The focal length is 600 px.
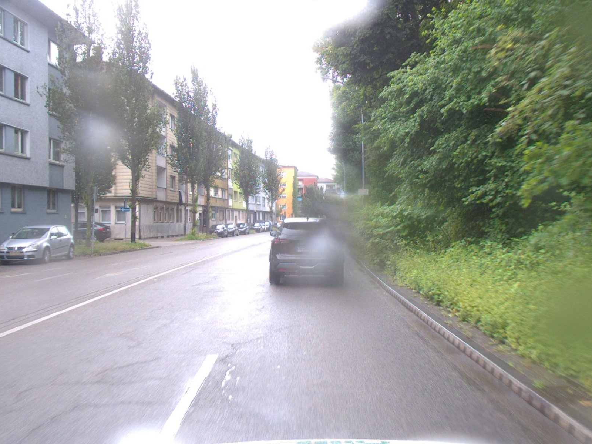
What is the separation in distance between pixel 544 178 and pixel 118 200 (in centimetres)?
4807

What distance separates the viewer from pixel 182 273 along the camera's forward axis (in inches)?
688

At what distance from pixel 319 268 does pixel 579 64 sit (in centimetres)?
917

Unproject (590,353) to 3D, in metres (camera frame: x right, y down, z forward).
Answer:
(2.48, 1.05, 4.97)

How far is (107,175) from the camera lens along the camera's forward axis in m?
41.6

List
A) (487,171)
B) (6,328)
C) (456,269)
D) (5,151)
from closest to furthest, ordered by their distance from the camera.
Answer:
(6,328) < (456,269) < (487,171) < (5,151)

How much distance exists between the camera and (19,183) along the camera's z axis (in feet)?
101

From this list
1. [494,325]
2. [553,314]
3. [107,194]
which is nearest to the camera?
[553,314]

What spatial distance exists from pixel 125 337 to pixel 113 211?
44771mm

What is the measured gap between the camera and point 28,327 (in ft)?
28.6

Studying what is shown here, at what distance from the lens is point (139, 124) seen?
123ft

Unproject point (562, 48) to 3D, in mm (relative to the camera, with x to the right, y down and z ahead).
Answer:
(2298, -1427, 5081)

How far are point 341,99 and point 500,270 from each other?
33.0 m

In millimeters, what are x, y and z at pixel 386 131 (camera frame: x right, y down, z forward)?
(2400, -2304, 15802)

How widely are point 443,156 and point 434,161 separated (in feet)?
0.80

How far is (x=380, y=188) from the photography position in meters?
40.7

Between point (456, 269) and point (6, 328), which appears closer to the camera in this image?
point (6, 328)

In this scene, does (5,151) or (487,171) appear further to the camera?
(5,151)

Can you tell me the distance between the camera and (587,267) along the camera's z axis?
312 inches

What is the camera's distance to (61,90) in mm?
30125

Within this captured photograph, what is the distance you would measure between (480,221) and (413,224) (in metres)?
2.47

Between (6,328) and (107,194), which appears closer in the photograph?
(6,328)

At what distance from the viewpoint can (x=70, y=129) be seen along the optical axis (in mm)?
28933
